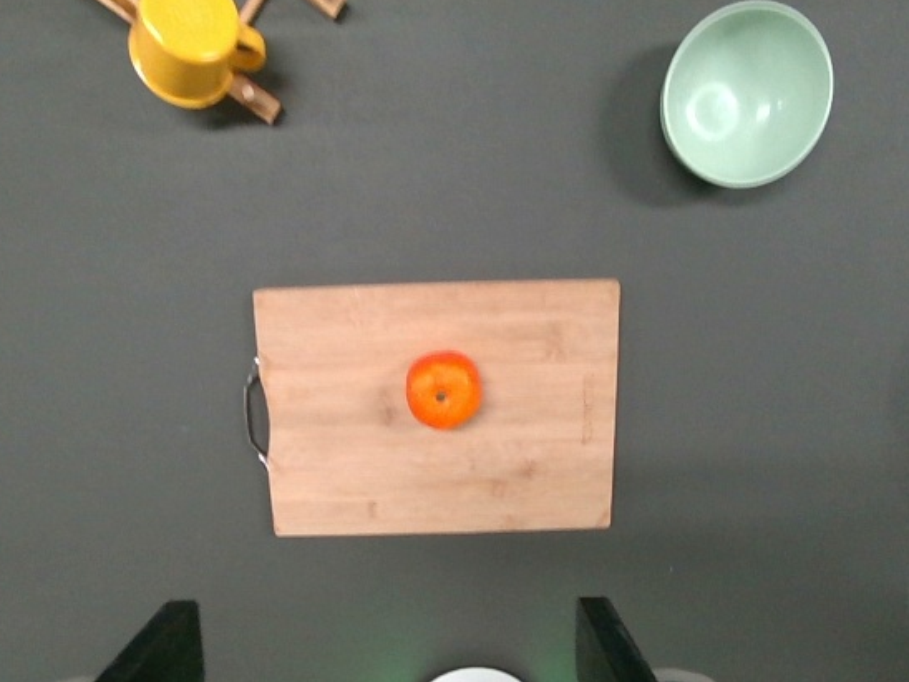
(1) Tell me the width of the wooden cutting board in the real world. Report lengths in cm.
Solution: 32.4 cm
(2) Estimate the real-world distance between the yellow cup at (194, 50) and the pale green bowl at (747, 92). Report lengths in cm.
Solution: 44.2 cm
